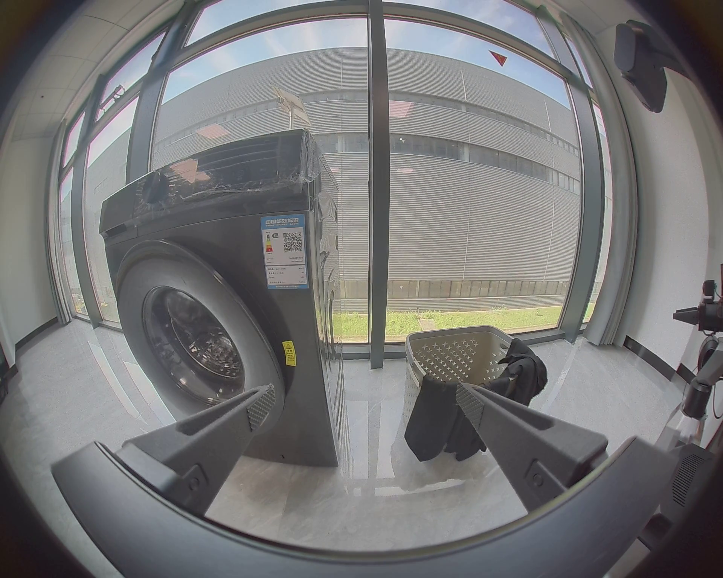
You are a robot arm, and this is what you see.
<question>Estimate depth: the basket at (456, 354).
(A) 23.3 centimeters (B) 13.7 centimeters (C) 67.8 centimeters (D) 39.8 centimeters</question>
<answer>(C)</answer>
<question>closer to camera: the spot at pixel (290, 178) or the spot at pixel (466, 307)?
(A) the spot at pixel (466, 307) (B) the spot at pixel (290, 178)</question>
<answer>(B)</answer>
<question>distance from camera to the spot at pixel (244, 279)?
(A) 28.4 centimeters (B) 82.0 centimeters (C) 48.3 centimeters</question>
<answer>(A)</answer>
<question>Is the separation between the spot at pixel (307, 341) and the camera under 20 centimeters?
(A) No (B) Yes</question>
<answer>(A)</answer>
